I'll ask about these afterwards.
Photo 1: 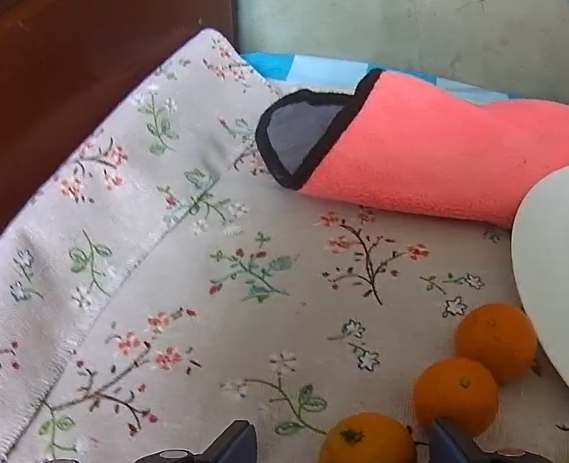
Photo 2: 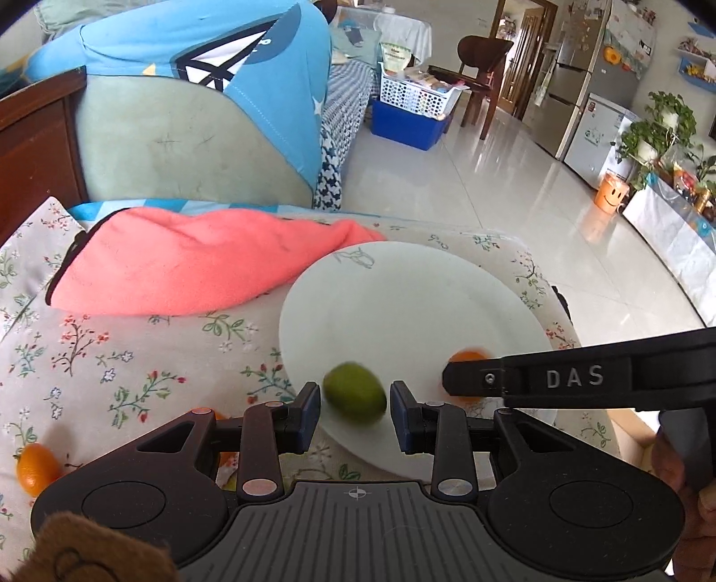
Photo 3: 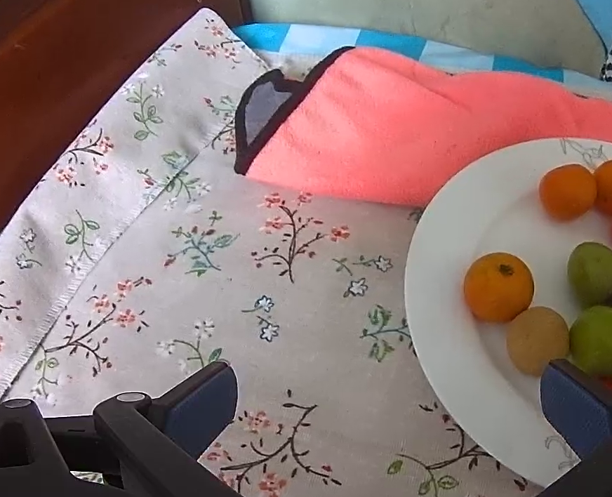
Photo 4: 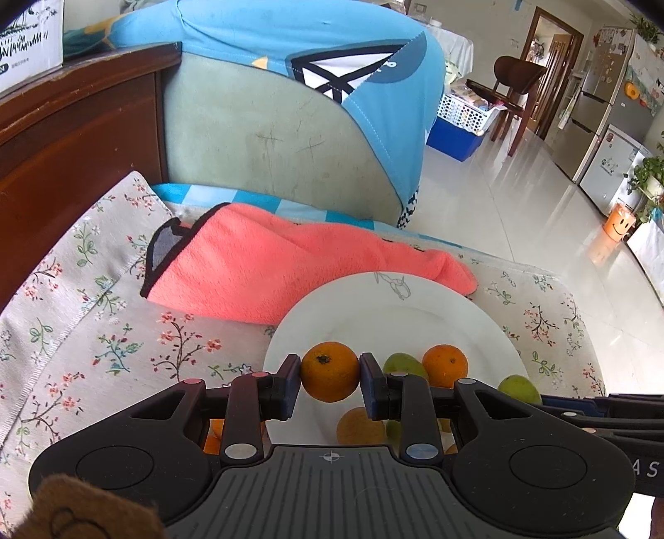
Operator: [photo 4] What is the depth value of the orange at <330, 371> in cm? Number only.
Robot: 13.2
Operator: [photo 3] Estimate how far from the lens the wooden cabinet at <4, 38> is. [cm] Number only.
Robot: 24.0
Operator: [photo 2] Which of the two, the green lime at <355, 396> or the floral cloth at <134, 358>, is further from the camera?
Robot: floral cloth
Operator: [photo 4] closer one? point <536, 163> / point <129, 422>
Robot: point <129, 422>
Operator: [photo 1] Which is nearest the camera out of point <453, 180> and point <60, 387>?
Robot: point <60, 387>
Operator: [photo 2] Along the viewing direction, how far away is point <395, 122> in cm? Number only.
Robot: 153.9
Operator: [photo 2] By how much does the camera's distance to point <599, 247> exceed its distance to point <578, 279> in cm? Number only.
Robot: 27.3
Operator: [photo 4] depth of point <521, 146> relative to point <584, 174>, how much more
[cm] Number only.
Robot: 42.1
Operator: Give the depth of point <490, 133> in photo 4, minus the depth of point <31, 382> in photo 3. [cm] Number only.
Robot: 196.1
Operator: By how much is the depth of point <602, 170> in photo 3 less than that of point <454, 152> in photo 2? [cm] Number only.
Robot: 146.3
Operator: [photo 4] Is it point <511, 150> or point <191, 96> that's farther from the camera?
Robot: point <511, 150>
